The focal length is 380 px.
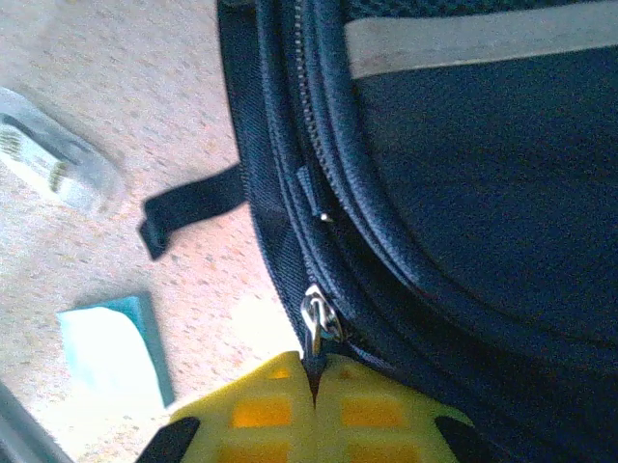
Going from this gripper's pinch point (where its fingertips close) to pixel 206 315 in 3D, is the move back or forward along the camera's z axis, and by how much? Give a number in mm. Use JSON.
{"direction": "forward", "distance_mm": 143}

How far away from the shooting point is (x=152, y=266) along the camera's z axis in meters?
0.248

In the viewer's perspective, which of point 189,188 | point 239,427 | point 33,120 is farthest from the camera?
point 33,120

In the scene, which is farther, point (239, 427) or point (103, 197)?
point (103, 197)

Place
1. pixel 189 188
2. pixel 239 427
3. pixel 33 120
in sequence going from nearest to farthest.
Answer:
pixel 239 427 → pixel 189 188 → pixel 33 120

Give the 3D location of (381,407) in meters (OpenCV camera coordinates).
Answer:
(0.013, 0.032, 0.070)

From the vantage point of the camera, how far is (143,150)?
245mm

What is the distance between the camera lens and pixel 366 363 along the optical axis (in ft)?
0.276

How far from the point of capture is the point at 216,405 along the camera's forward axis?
6.7 centimetres

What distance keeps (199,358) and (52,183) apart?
15.2cm

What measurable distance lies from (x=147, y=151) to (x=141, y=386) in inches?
6.09

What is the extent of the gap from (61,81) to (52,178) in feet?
0.247

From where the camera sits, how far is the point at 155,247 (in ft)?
0.806

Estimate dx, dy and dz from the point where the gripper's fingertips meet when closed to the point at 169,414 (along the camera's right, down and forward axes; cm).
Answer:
(-9.6, 8.5, 15.8)

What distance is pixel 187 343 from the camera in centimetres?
24.2

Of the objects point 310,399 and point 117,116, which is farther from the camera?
point 117,116

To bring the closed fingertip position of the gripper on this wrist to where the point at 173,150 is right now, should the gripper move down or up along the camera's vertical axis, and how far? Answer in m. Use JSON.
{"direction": "up", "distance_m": 0.088}

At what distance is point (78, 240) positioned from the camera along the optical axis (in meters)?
0.271

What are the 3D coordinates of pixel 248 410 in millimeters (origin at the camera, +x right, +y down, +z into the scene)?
(-12, 33, 70)

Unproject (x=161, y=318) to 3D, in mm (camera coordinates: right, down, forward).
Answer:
(-98, 55, 248)

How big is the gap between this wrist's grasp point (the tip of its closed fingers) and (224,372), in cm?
15.9

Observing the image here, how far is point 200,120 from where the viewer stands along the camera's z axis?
0.747 ft

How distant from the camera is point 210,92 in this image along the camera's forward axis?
22.4cm

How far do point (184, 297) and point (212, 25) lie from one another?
166 millimetres

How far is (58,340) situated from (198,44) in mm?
239

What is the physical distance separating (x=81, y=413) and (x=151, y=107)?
23.1cm

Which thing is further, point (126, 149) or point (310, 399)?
point (126, 149)
